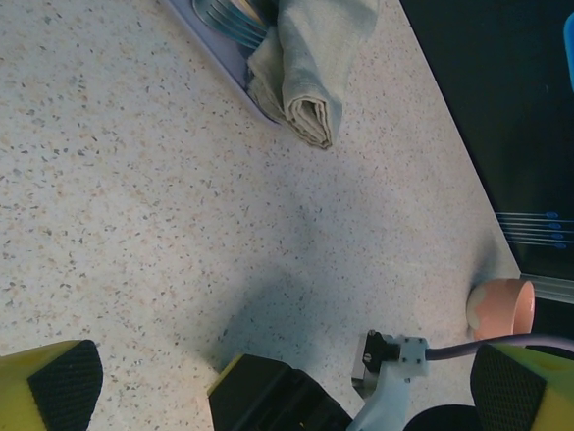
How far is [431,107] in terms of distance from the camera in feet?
1.67

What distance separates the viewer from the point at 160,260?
251 mm

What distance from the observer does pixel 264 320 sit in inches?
12.60

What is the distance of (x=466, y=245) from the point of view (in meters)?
0.62

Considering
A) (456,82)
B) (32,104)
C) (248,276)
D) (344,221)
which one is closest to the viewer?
(32,104)

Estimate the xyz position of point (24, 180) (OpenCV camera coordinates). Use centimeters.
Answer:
(-13.7, -1.8, 19.5)

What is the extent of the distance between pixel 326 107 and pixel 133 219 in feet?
0.47

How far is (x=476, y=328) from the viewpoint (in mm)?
627

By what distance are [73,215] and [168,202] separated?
5.9 cm

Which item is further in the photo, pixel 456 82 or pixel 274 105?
pixel 456 82

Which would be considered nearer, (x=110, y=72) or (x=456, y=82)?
(x=110, y=72)

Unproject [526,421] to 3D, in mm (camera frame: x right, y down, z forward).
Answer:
(49, 42, 77)

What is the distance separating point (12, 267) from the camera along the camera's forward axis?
0.19m

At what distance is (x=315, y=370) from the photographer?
14.63 inches

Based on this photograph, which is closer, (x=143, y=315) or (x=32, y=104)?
(x=32, y=104)

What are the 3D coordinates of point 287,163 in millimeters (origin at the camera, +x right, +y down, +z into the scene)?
(1, -44, 329)

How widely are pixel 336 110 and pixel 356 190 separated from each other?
122 mm

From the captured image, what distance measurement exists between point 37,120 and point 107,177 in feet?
0.15

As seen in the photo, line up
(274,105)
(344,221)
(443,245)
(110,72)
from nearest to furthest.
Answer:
(110,72) → (274,105) → (344,221) → (443,245)

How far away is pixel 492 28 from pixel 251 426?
46.4cm

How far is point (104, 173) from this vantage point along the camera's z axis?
0.22 m

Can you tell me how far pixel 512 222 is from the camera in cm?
73.0

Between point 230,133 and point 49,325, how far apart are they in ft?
0.56
